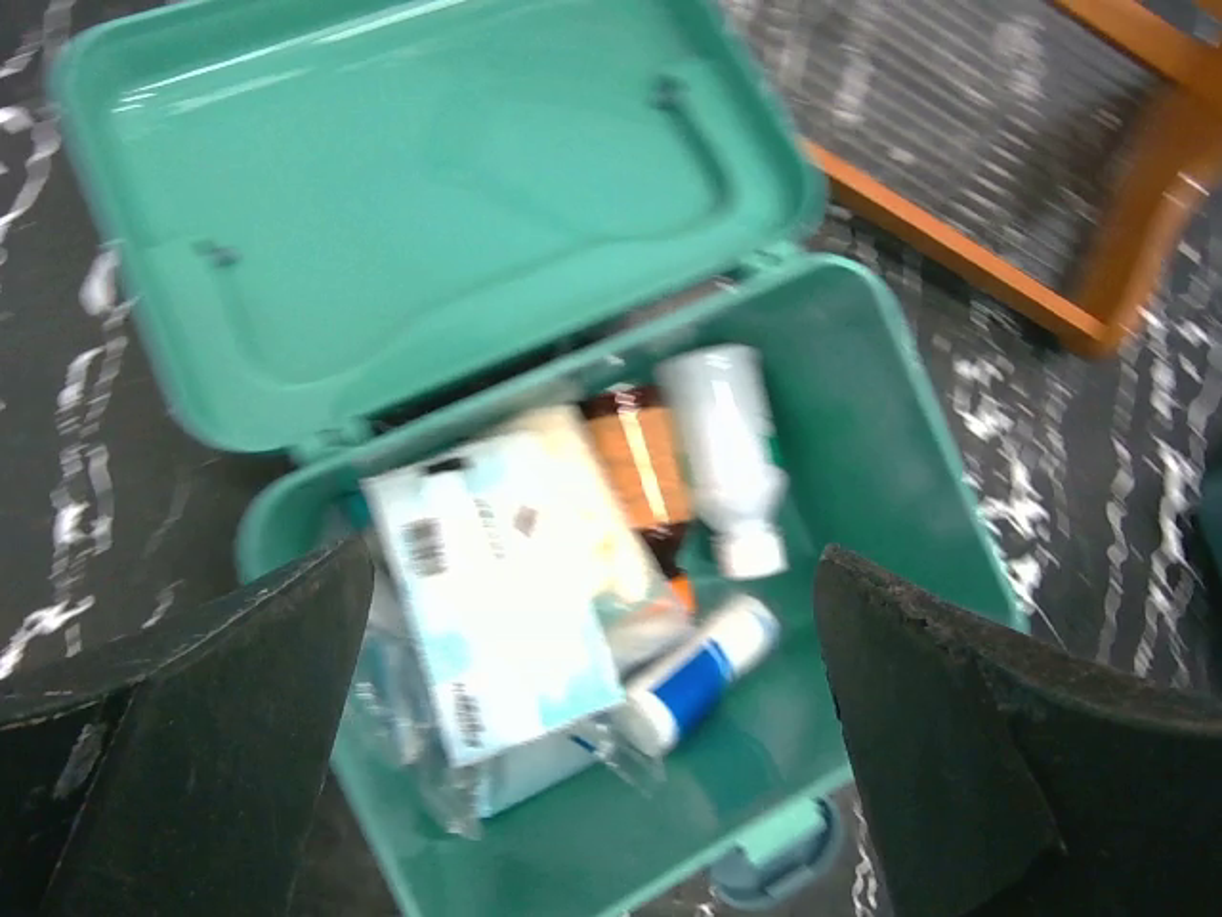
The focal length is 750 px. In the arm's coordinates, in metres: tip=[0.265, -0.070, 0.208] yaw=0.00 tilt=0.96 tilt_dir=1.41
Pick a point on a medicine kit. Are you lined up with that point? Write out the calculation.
Medicine kit: at (405, 228)
Spot straight below the gripper: (524, 541)
Error right in the image ≈ -0.042 m
Error up in the image ≈ 0.107 m
Image right, in the arm's axes = (cos(yaw), sin(yaw)) = (cos(0.00), sin(0.00)) = (1.000, 0.000)
Image up, in the arm's axes = (-sin(yaw), cos(yaw)) = (0.000, 1.000)
Move = error right * image right + error up * image up = -0.042 * (1.000, 0.000) + 0.107 * (0.000, 1.000) = (-0.042, 0.107) m
New position = tip + move = (0.265, -0.070) + (-0.042, 0.107) = (0.223, 0.037) m
Distance to move = sqrt((-0.042)^2 + 0.107^2) = 0.115 m
Lined up (within 0.02 m)? 0.115 >= 0.02, so no
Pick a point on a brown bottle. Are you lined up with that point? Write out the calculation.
Brown bottle: at (625, 419)
Spot straight below the gripper: (524, 541)
Error right in the image ≈ 0.046 m
Error up in the image ≈ 0.049 m
Image right, in the arm's axes = (cos(yaw), sin(yaw)) = (cos(0.00), sin(0.00)) = (1.000, 0.000)
Image up, in the arm's axes = (-sin(yaw), cos(yaw)) = (0.000, 1.000)
Move = error right * image right + error up * image up = 0.046 * (1.000, 0.000) + 0.049 * (0.000, 1.000) = (0.046, 0.049) m
New position = tip + move = (0.265, -0.070) + (0.046, 0.049) = (0.311, -0.021) m
Distance to move = sqrt(0.046^2 + 0.049^2) = 0.067 m
Lined up (within 0.02 m)? 0.067 >= 0.02, so no
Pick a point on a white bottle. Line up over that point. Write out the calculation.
White bottle: at (715, 386)
Spot straight below the gripper: (524, 541)
Error right in the image ≈ 0.084 m
Error up in the image ≈ 0.064 m
Image right, in the arm's axes = (cos(yaw), sin(yaw)) = (cos(0.00), sin(0.00)) = (1.000, 0.000)
Image up, in the arm's axes = (-sin(yaw), cos(yaw)) = (0.000, 1.000)
Move = error right * image right + error up * image up = 0.084 * (1.000, 0.000) + 0.064 * (0.000, 1.000) = (0.084, 0.064) m
New position = tip + move = (0.265, -0.070) + (0.084, 0.064) = (0.349, -0.006) m
Distance to move = sqrt(0.084^2 + 0.064^2) = 0.106 m
Lined up already (within 0.02 m)? 0.106 >= 0.02, so no
